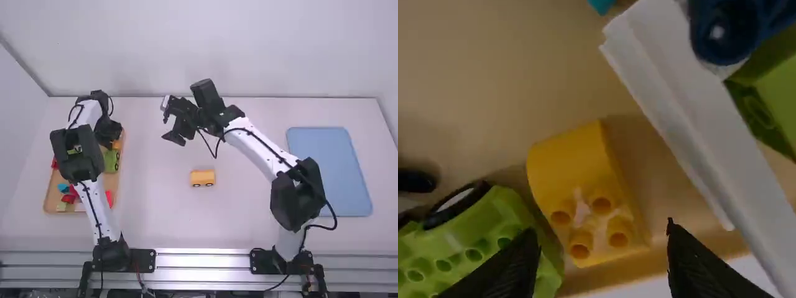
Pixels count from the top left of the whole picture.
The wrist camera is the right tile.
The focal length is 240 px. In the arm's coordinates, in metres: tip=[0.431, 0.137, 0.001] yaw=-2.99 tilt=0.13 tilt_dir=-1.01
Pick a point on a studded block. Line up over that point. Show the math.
Studded block: pixel (585, 193)
Going straight down, the gripper lands at: (603, 237)
Gap right in the image ≈ -0.007 m
Gap up in the image ≈ 0.019 m
Image right, in the arm's axes = (cos(yaw), sin(yaw)) = (cos(-2.99), sin(-2.99)) = (-0.989, -0.151)
Image up, in the arm's axes = (-sin(yaw), cos(yaw)) = (0.151, -0.989)
Move = gap right · image right + gap up · image up = -0.007 · (-0.989, -0.151) + 0.019 · (0.151, -0.989) = (0.010, -0.018) m
New position = tip + move = (0.431, 0.137) + (0.010, -0.018) = (0.441, 0.119) m
Length of the move = √(0.010² + (-0.018)²) = 0.021 m
Lined up to begin with (within 0.02 m)? 0.021 ≥ 0.02, so no
